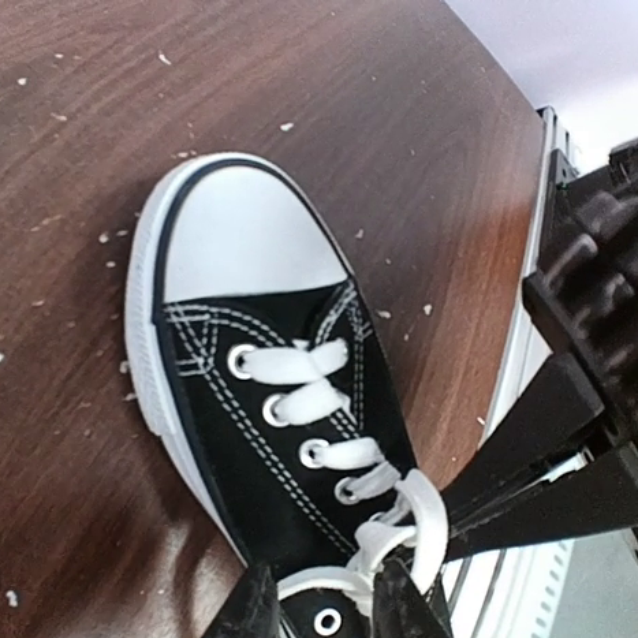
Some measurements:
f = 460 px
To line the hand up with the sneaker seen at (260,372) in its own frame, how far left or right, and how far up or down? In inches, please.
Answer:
0.7 inches to the left / 1.1 inches up
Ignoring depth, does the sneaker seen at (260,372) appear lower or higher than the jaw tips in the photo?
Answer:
higher
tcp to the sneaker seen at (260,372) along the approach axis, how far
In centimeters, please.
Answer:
4.5 centimeters
